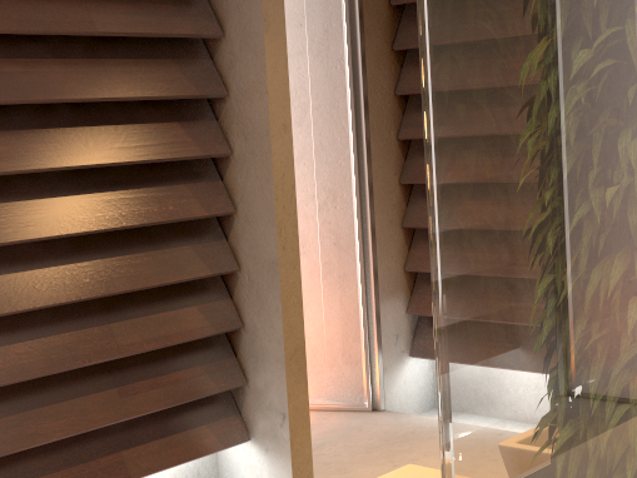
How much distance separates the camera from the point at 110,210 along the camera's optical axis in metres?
3.25

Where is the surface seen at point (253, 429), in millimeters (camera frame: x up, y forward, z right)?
(-630, 3672, -216)

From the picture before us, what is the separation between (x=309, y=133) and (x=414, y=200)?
0.55 meters

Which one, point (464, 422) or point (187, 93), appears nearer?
point (464, 422)

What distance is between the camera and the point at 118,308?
3.34 m

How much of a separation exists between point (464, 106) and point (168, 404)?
2.04 m

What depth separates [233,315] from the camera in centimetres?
363

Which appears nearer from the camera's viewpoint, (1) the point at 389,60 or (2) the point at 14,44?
(2) the point at 14,44

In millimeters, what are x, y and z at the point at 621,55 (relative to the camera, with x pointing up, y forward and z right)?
(238, 1446, 392)

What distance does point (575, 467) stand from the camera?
5.13 ft

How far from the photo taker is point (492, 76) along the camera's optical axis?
1.58 m

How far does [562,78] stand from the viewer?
151 centimetres

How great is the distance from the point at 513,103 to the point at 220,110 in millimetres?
2138

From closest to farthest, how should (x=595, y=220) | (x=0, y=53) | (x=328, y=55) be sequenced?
(x=595, y=220), (x=0, y=53), (x=328, y=55)

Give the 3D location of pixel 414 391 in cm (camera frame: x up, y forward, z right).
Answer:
(-67, 489, 42)

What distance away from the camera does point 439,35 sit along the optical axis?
1.63 m

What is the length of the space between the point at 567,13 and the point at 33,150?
1.93 meters

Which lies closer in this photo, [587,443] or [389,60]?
[587,443]

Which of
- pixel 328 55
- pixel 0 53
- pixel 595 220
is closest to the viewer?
pixel 595 220

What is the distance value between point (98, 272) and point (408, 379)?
199 centimetres

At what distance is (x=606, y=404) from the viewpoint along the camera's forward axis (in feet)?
4.99

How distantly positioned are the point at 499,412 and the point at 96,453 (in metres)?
1.91

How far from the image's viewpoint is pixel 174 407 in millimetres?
3537
